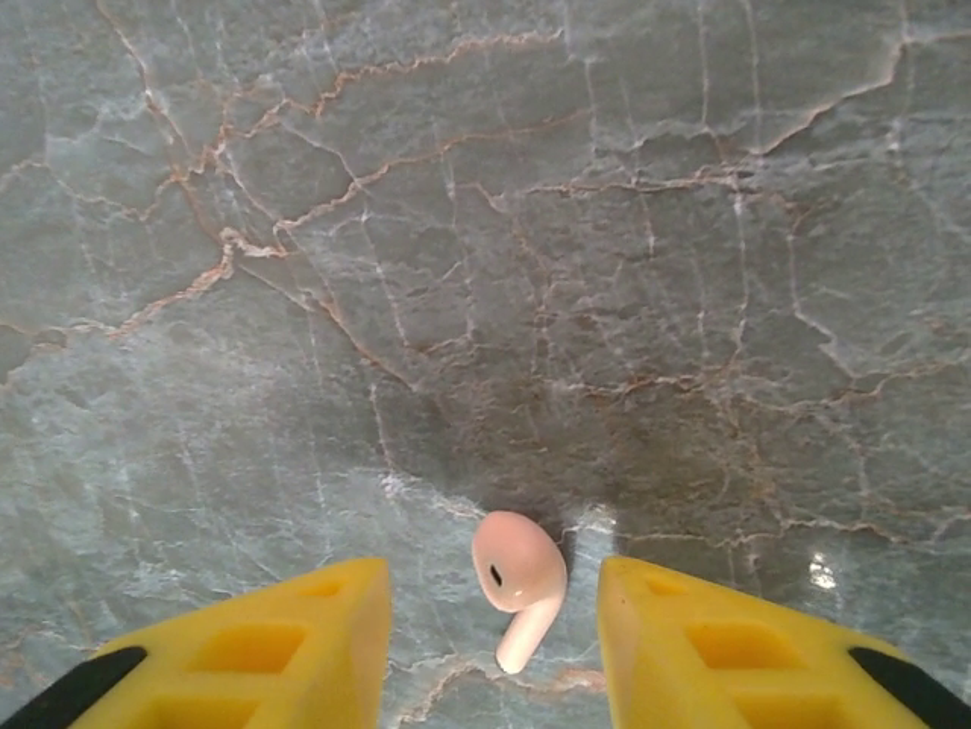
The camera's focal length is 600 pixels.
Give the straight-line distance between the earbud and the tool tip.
0.6 cm
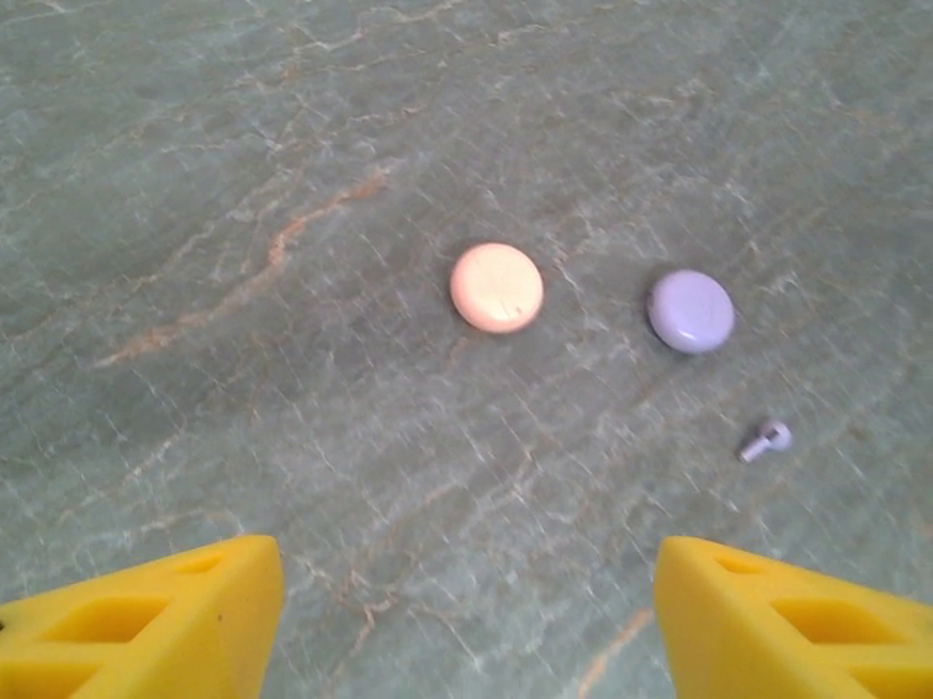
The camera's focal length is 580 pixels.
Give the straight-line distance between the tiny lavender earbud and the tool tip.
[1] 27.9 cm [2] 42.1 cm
[1] 27.9 cm
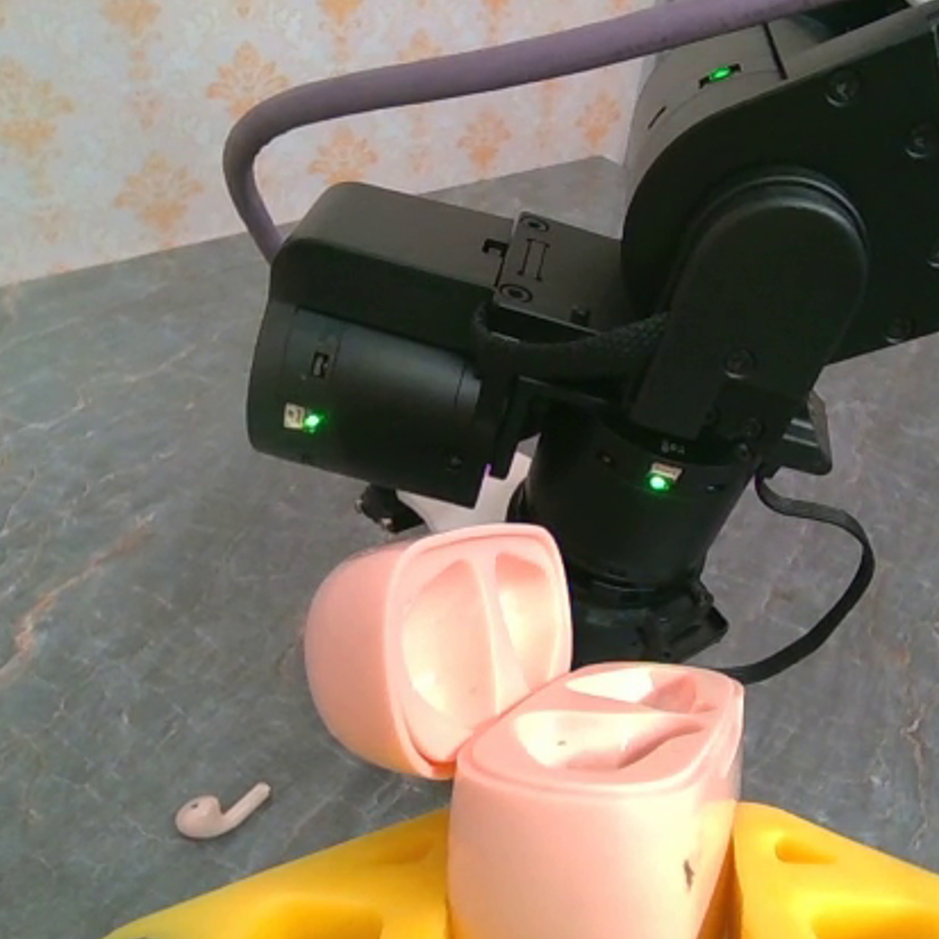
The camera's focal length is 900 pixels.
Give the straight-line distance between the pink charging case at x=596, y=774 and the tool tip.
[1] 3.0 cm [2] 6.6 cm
[1] 3.0 cm
